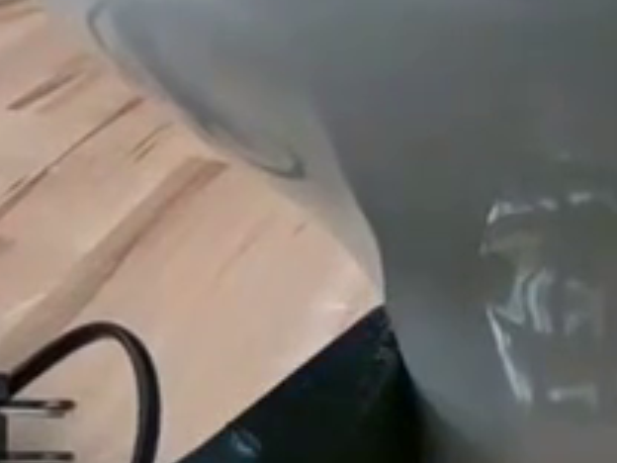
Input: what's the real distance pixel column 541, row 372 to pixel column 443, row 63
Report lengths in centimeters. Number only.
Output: 3.0
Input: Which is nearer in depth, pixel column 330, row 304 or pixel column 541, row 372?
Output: pixel column 541, row 372
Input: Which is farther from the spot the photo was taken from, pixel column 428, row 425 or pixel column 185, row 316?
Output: pixel column 185, row 316
